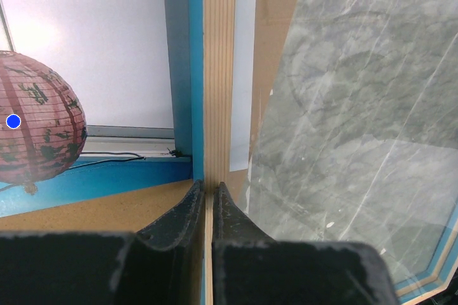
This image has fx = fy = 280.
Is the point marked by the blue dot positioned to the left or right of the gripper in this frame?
left
